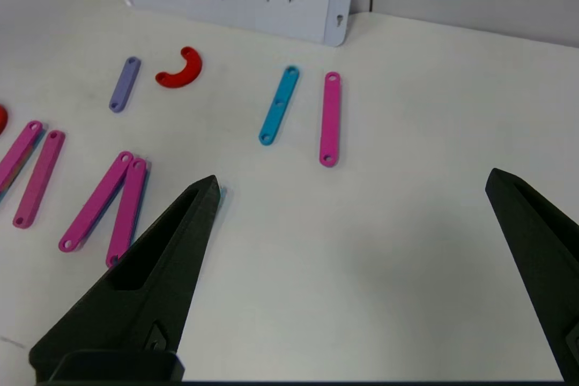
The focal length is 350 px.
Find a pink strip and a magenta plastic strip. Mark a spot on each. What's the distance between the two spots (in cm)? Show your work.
Pink strip: pixel (36, 186), depth ≈ 41.3 cm
Magenta plastic strip: pixel (89, 215), depth ≈ 39.1 cm
Difference in the image plane ≈ 8.5 cm
Depth difference = 41.3 − 39.1 = 2.2 cm
Distance = √(difference in the image plane² + depth difference²) = √(8.5² + 2.2²) = 8.8 cm
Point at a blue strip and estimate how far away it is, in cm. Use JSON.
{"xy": [291, 74], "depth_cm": 45.3}
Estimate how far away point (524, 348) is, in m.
0.324
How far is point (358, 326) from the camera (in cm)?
34.0
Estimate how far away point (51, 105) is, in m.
0.467
